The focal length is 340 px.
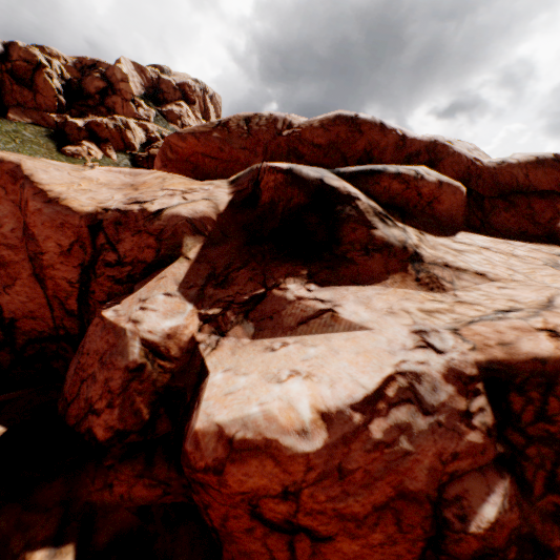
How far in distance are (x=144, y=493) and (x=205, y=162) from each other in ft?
64.4

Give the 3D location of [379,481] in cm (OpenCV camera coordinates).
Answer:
(201, 406, 690)

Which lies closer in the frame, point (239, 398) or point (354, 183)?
point (239, 398)

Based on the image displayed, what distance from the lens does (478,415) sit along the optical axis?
7.61 meters

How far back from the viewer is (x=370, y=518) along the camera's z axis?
22.9 ft

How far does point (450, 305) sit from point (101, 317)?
11.6 meters

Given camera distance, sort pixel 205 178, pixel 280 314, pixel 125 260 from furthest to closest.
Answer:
pixel 205 178, pixel 125 260, pixel 280 314

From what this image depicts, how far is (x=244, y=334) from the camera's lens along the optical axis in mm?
11624

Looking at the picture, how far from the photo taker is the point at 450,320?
1020 centimetres

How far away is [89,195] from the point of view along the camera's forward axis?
16.0 m

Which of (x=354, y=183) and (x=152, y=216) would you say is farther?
(x=354, y=183)

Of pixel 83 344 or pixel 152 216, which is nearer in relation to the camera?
pixel 83 344

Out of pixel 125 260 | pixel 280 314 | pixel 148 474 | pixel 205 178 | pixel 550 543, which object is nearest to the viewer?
pixel 550 543

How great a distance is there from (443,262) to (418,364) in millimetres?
6097

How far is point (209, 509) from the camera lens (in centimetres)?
778

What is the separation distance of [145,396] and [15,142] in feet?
182

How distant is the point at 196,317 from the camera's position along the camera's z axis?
1169 cm

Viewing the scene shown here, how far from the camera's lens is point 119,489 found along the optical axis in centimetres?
909

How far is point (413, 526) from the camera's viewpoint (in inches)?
264

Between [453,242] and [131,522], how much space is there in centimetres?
1551

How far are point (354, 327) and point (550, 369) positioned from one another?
4.75 metres

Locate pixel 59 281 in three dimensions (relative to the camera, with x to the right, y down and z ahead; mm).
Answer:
(-9900, 34, 15077)

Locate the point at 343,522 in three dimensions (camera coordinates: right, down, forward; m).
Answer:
(1.28, 4.91, 6.95)
